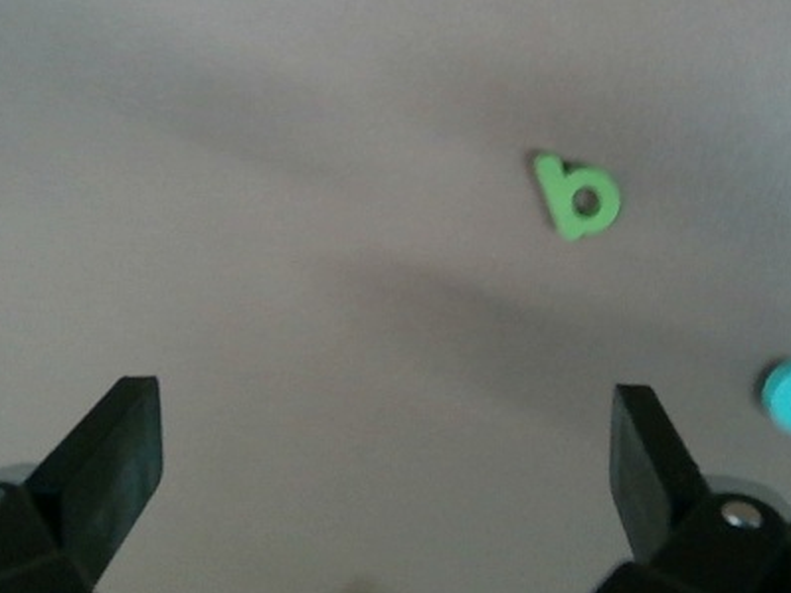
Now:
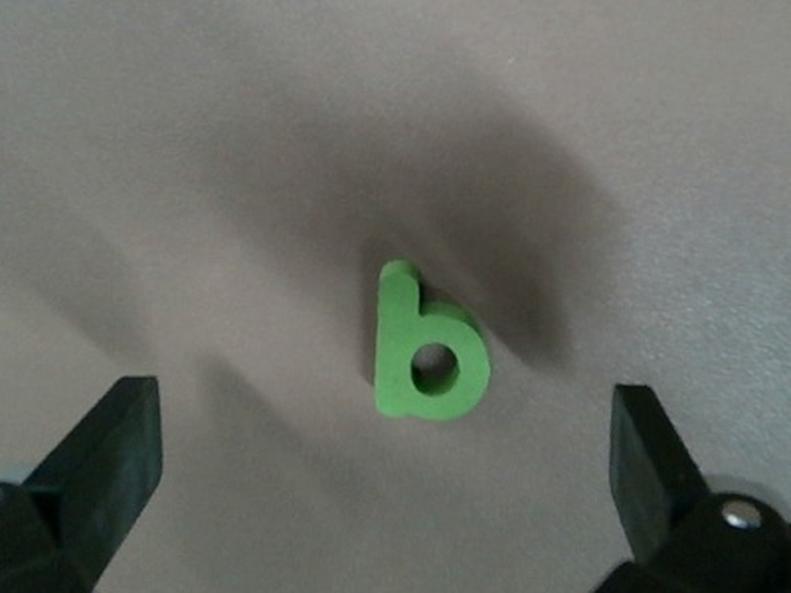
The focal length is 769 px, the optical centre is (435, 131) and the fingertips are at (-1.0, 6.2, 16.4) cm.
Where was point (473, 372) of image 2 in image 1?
[610, 199]
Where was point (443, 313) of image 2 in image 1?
[583, 172]
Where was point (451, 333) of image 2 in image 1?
[591, 180]
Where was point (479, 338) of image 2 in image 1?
[610, 180]
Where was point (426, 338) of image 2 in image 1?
[577, 186]
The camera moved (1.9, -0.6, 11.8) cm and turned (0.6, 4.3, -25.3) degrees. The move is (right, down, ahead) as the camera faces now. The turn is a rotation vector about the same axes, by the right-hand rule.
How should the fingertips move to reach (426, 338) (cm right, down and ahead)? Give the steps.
Same point in image 1: (577, 186)
Lens distortion: small
With the camera's turn undone = (577, 186) rotated by (-0.6, -4.3, 25.3) degrees = (482, 236)
Shift in y = 236 - 338 = -102 px
Pixels from centre = 236 - 131 = 105 px
Depth = (focal length * move down - pixels from centre * move ahead) / shift = (769 * (-0.6) - 105 * 11.8) / (-102) = (-461.4 - 1239) / (-102) = -1700.4 / (-102) = 16.7 cm
Right of the camera = (x - centre x) * depth / focal length = (426 - 435) * 16.7 / 769 = -0.2 cm
Down from the camera = (y - centre y) * depth / focal length = (338 - 131) * 16.7 / 769 = 4.5 cm
Offset = (right, down, depth) - fingertips = (-0.2, 4.5, 16.7) - (-1.0, 6.2, 16.4) = (0.8, -1.7, 0.3) cm
Would the fingertips close on that exact spot? maybe
